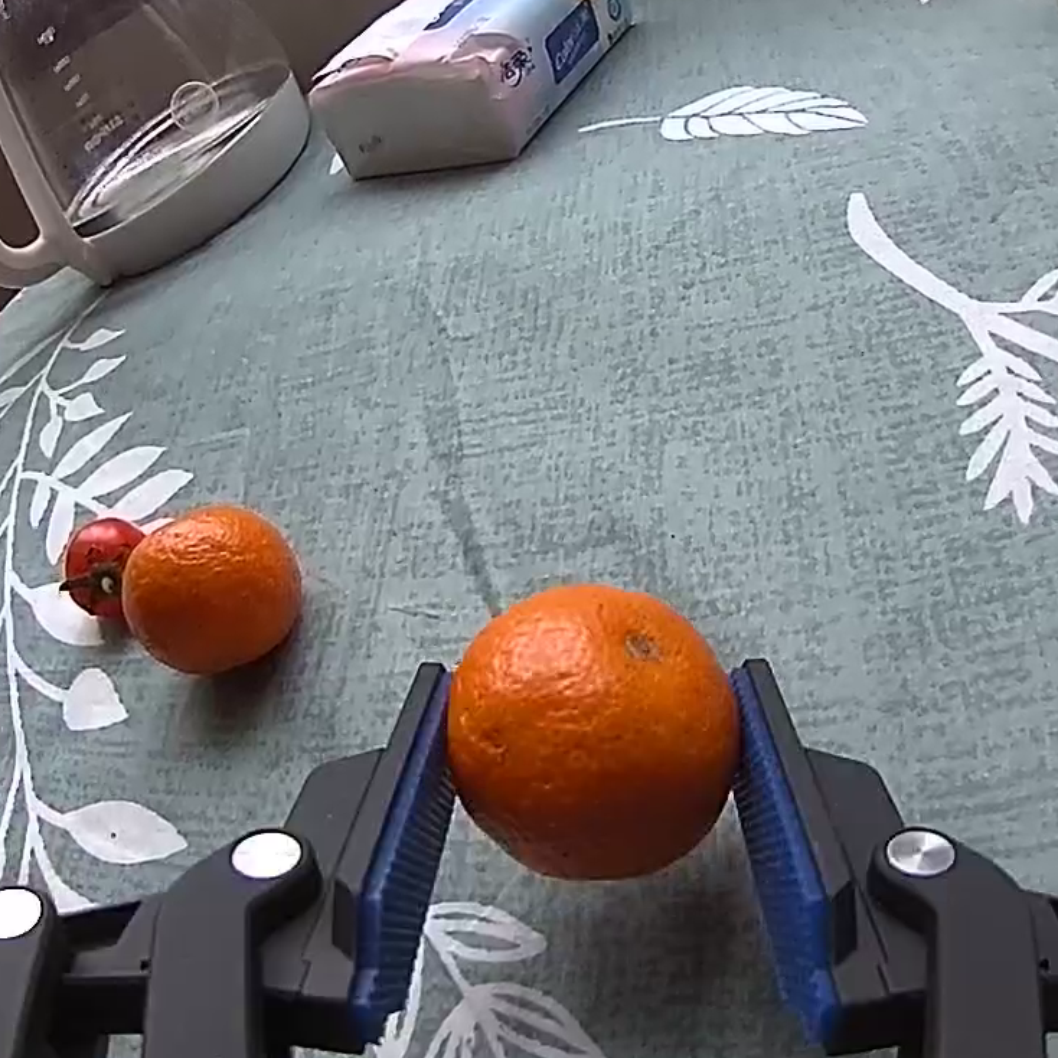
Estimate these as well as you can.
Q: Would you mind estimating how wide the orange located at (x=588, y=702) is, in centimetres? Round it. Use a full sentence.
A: The real-world width of the orange located at (x=588, y=702) is close to 3 centimeters.
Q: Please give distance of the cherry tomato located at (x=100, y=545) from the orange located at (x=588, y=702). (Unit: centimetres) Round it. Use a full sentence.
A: The distance separating the cherry tomato located at (x=100, y=545) and the orange located at (x=588, y=702) is roughly 17 centimeters.
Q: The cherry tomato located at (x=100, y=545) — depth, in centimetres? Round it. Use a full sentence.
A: The cherry tomato located at (x=100, y=545) lies at roughly 20 centimeters from the camera.
